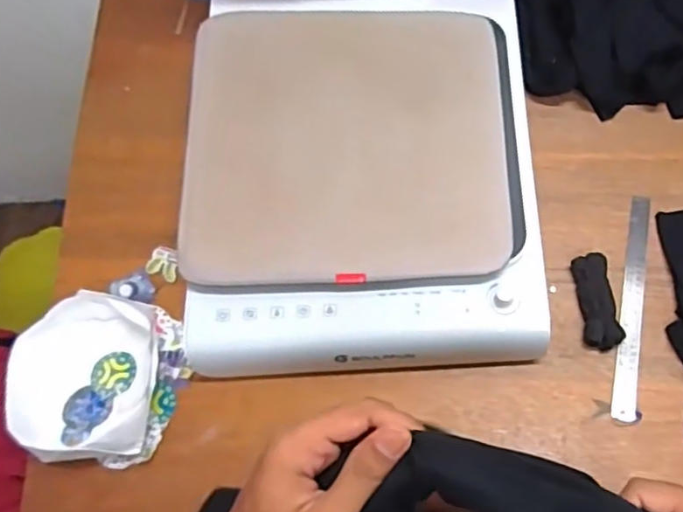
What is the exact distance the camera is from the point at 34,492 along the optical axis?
799 millimetres

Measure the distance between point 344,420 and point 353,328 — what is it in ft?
1.43

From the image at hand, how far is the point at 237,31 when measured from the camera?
2.997ft

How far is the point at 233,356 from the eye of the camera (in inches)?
30.48

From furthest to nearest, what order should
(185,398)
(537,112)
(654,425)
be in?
(537,112), (185,398), (654,425)

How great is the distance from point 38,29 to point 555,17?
57.81 inches

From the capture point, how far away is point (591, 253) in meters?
0.80

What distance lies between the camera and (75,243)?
94.7cm

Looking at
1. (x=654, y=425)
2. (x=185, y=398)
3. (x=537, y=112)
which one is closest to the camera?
(x=654, y=425)

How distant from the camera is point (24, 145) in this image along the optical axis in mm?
2075

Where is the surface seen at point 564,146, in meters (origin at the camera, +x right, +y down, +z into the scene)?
(0.332, -0.163, 0.924)

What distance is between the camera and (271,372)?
30.68 inches

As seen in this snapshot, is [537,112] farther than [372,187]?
Yes

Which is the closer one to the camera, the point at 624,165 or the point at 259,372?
the point at 259,372

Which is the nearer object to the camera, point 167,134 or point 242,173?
point 242,173

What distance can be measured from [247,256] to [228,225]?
4.3 centimetres

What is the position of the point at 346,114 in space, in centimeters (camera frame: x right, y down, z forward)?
(1.6, -17.4, 85.4)

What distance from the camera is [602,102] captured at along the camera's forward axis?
895 millimetres

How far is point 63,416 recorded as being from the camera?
32.56 inches

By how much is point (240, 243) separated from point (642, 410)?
535mm

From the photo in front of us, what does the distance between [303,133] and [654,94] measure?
0.50 meters

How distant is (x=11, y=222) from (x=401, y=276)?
5.035 feet

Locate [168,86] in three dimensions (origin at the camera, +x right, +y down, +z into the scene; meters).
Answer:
(-0.231, -0.234, 1.042)
